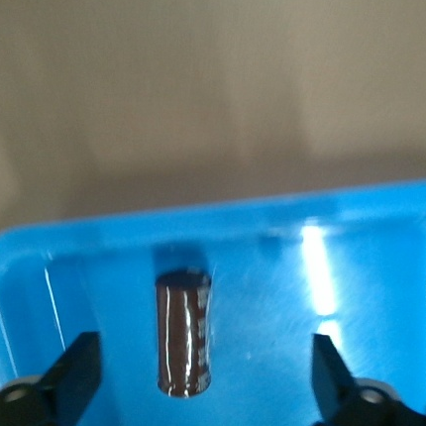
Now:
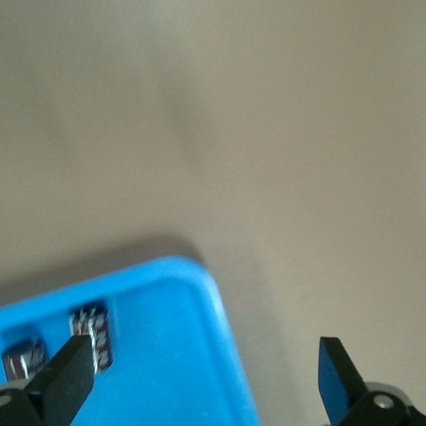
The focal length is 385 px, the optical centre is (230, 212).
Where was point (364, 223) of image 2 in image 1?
out of view
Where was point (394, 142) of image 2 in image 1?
out of view
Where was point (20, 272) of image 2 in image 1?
[194, 164]
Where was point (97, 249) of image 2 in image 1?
[319, 149]
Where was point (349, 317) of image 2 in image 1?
out of view
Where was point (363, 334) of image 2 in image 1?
out of view
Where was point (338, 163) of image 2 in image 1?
out of view
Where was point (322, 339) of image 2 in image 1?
on the gripper
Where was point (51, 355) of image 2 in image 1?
[210, 298]
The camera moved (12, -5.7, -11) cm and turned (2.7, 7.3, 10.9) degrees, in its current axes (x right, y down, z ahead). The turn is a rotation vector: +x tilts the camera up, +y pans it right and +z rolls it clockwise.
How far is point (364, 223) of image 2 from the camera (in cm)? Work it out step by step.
Match in image 1: out of view, so can't triangulate
Estimated depth ≈ 33.0 cm
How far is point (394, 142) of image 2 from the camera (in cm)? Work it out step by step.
Match in image 1: out of view, so can't triangulate
Estimated depth ≈ 32.1 cm
